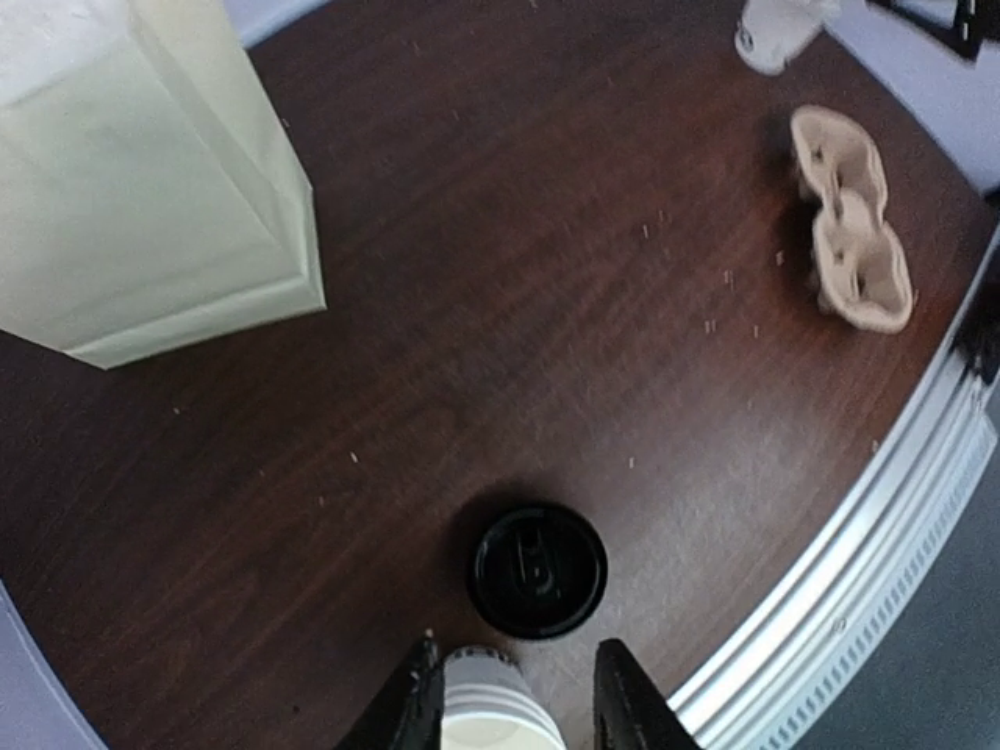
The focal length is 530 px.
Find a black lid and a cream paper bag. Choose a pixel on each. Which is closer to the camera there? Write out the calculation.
Black lid: pixel (539, 561), depth ~ 33.1 cm
Cream paper bag: pixel (158, 225), depth ~ 20.9 cm
Comparison: 20.9 < 33.1
Closer to the camera: cream paper bag
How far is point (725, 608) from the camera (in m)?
0.35
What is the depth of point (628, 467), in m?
0.36
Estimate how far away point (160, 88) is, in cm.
13.5
